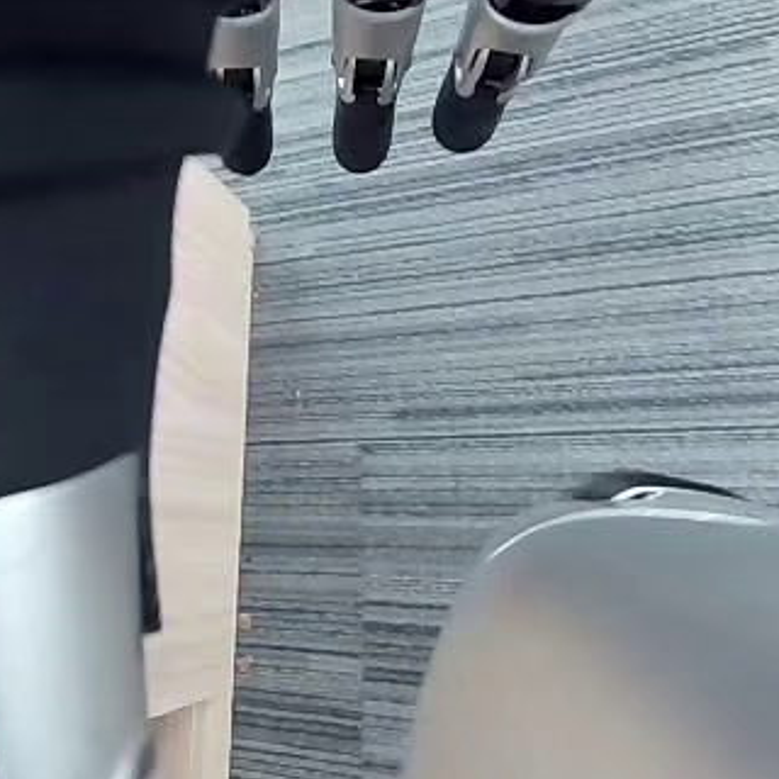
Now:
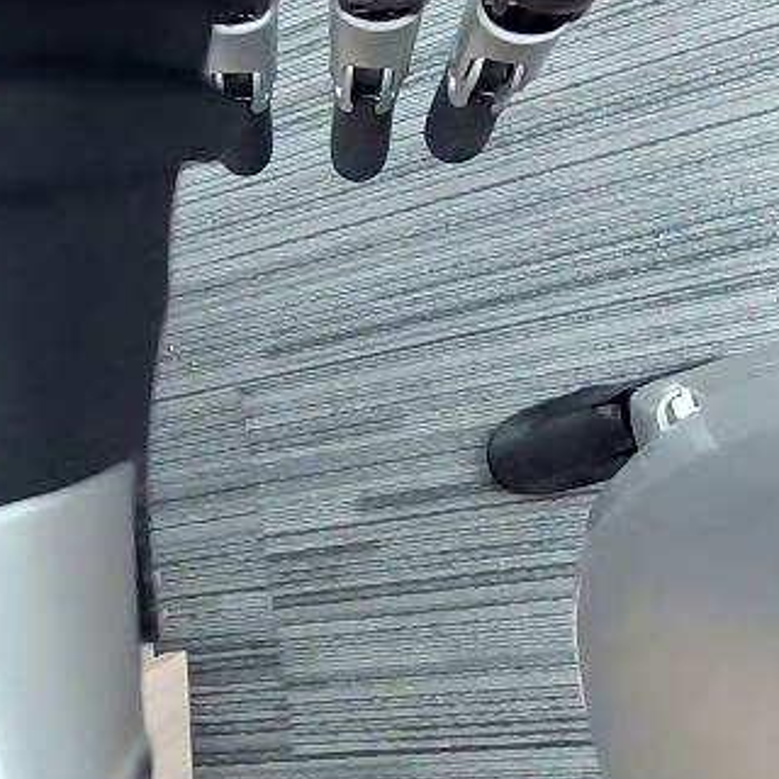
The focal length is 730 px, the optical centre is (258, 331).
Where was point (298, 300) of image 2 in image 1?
[434, 366]
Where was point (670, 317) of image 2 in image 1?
out of view
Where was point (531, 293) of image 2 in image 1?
[690, 400]
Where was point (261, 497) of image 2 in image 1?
[366, 561]
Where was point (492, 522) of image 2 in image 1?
hidden
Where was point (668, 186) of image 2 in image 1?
out of view
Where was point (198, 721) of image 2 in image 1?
out of view
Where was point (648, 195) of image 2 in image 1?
out of view
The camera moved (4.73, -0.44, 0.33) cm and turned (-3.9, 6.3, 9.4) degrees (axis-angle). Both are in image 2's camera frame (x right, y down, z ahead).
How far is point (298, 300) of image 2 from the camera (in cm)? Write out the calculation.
In image 1: (434, 366)
Lens distortion: small
Without the rotation = (434, 366) rotated by (3.9, -6.3, -9.4) degrees = (351, 294)
Disparity in x = 351 - 298 = 53 px
Pixels from centre = 351 - 258 = 93 px
Depth = (focal length × move right - pixels from centre × move ahead) / disparity = (730 × 4.73 - 93 × 0.33) / 53 = (3452.9 - 30.69) / 53 = 3422.21 / 53 = 64.6 cm
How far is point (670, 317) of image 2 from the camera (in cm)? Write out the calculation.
In image 1: out of view, so can't triangulate
Depth ≈ 53.7 cm
